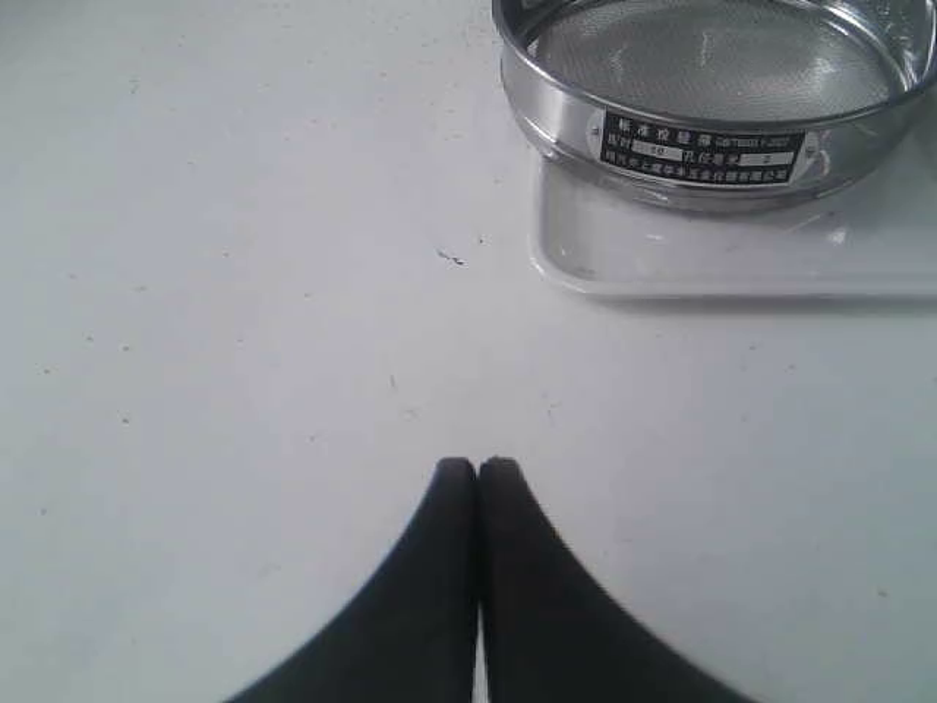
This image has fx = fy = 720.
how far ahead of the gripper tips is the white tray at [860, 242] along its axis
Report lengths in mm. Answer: 192 millimeters
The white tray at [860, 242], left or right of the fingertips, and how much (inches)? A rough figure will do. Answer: Right: 6 inches
